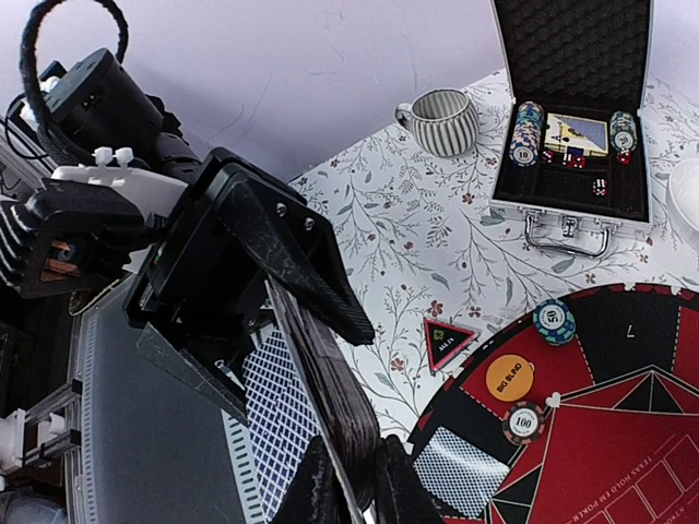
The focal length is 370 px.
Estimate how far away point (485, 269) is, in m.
0.416
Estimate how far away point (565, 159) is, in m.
0.424
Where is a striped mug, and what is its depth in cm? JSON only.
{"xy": [454, 119], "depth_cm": 46.4}
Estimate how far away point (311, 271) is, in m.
0.138
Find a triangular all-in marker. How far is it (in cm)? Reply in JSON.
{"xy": [448, 338], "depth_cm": 38.5}
